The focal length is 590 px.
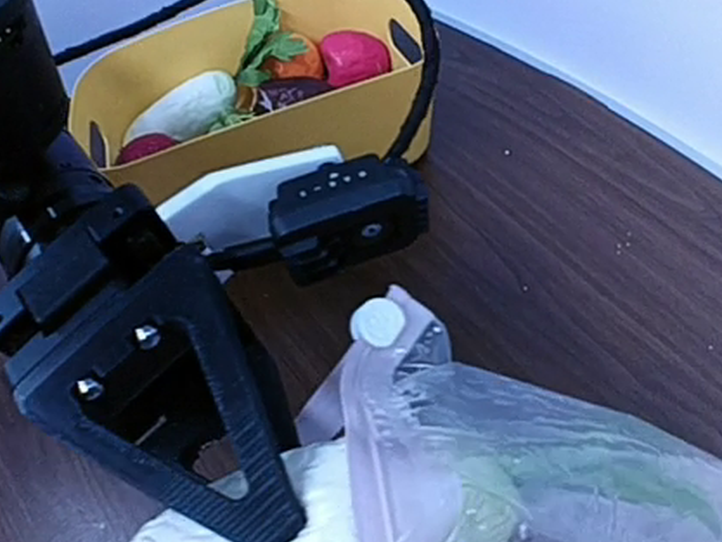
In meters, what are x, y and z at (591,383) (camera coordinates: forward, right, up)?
(0.376, 0.158, -0.076)

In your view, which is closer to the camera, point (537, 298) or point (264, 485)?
point (264, 485)

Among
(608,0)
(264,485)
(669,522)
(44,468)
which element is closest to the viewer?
(264,485)

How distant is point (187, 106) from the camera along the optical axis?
1.776ft

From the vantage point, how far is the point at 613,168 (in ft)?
1.638

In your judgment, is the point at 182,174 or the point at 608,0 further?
the point at 608,0

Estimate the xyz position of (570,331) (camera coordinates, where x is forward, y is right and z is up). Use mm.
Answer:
(403, 151, -43)

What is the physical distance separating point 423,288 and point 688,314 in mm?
207

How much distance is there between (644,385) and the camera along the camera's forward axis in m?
0.369

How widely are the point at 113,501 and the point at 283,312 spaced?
0.619 feet

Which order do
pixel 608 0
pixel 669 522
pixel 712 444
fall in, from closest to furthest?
pixel 669 522 < pixel 712 444 < pixel 608 0

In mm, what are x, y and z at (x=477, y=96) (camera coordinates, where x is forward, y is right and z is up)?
(582, 119, 181)

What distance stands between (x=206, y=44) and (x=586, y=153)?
1.264 ft

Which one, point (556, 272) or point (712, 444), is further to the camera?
point (556, 272)

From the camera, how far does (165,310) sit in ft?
0.474

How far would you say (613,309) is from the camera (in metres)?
0.409

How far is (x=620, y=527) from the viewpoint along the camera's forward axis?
0.301 m

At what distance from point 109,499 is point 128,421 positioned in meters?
0.258

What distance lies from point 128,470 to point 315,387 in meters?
0.273

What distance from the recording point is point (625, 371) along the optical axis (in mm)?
378

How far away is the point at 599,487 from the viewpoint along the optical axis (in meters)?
0.308

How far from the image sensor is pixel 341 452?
14.7cm

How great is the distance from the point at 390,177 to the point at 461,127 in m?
0.389
